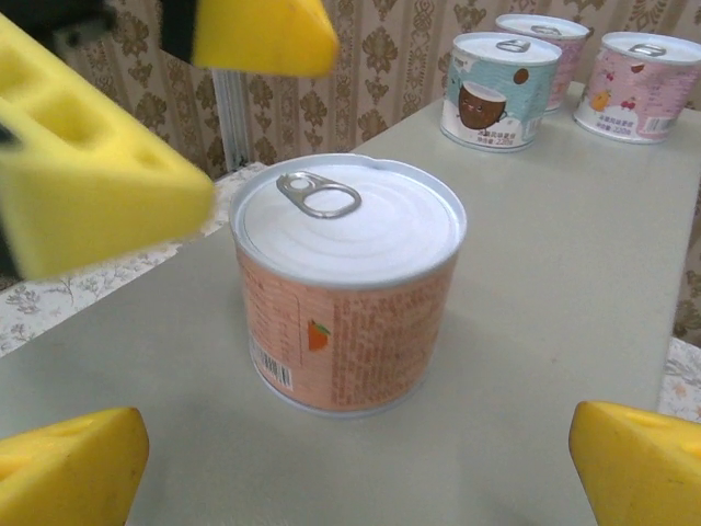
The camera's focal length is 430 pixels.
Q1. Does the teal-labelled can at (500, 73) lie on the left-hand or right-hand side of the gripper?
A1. Right

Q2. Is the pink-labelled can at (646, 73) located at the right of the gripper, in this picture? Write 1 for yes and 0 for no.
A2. 1

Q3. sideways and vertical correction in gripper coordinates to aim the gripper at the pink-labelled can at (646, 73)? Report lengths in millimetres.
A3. 209 millimetres to the right, 66 millimetres up

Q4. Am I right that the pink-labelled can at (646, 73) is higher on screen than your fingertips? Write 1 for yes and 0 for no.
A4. 1

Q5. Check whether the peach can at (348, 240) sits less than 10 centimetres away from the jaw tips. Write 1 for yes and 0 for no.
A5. 1

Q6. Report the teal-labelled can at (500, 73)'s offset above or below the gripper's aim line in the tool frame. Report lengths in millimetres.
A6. 66 millimetres up

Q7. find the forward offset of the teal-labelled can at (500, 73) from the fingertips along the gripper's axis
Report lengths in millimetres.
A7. ~234 millimetres

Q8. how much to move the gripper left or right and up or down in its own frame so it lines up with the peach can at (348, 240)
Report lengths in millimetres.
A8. 2 millimetres to the left, 24 millimetres up

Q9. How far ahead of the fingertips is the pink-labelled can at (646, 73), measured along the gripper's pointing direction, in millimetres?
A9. ~257 millimetres

